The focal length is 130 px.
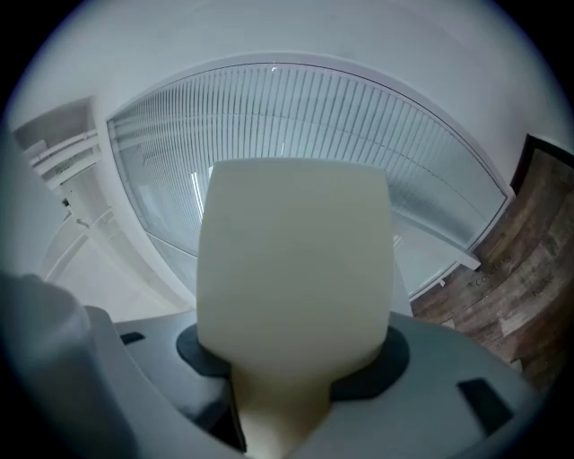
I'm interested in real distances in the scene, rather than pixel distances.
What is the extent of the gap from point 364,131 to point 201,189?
63.8 cm

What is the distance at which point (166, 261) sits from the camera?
4.373 feet

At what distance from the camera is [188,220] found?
2.289ft

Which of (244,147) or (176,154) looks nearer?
(244,147)

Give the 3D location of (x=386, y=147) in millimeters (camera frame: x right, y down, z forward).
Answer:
(259, -220, 281)

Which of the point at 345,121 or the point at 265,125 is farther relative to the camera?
the point at 265,125

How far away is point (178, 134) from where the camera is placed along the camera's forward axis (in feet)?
1.24

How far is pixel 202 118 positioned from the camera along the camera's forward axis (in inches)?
13.15

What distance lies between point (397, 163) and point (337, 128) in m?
0.19

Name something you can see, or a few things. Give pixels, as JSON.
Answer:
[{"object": "board", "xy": [292, 260]}]

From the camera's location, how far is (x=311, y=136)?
0.32 meters

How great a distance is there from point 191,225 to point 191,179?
0.33m

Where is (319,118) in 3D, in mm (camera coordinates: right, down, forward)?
(80, -287, 287)

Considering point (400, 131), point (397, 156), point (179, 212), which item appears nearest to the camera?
point (400, 131)

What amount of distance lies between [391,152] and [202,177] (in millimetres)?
666

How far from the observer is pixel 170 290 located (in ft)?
8.15

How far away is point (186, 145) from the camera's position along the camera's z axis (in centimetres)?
40.7

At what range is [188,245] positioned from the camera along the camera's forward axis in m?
0.89
